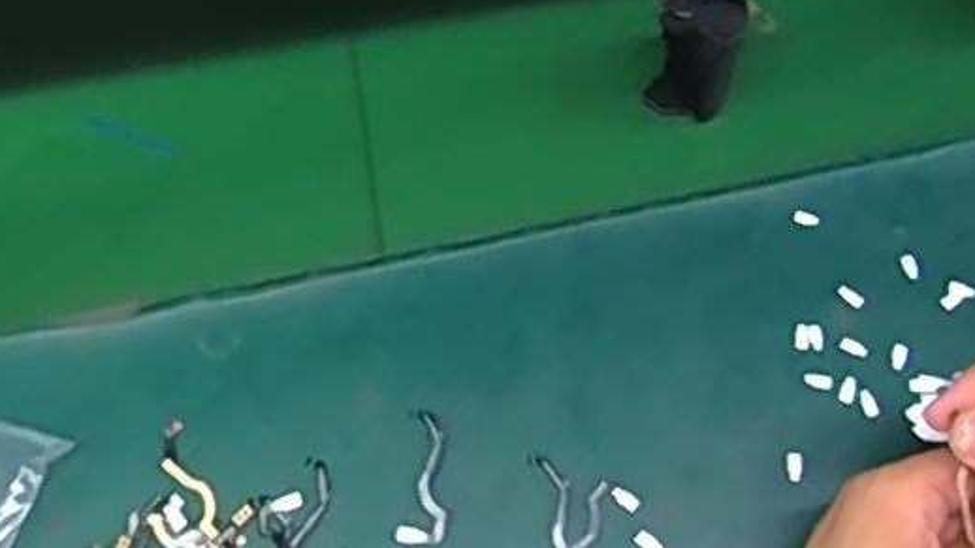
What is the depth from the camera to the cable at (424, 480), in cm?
43.5
